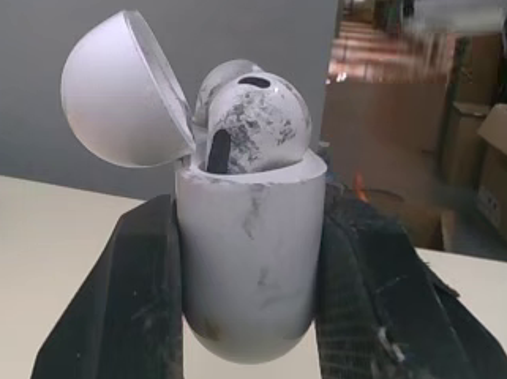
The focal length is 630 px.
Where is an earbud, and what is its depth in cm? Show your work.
Position in the image: (259, 112)
Endpoints: (207, 122), (310, 122)
Size in pixels = 310 − 207 = 103 px
Real size ≈ 1.3 cm
Distance from the camera = focal length × real size ÷ size in pixels = 630 × 1.3 ÷ 103 = 8.0 cm
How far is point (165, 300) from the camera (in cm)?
6.9
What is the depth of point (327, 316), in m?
0.082
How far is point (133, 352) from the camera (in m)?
0.063
